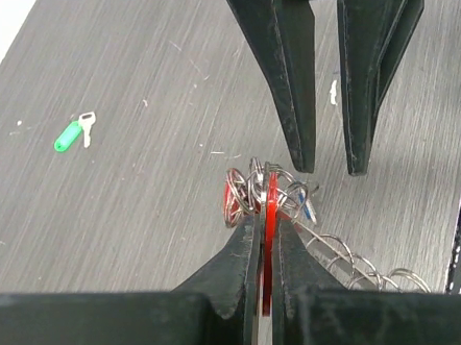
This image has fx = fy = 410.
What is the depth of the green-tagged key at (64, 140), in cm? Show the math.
Physical size ≈ 4.6 cm
Edges: (56, 150), (79, 124)
Apparent size = √((79 - 56)² + (150 - 124)²) = 35 px
Depth = focal length · physical size / apparent size = 410 · 4.6 / 35 = 53.9 cm
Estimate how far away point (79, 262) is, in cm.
47.9
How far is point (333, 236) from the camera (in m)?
0.41
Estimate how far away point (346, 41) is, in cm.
12.8
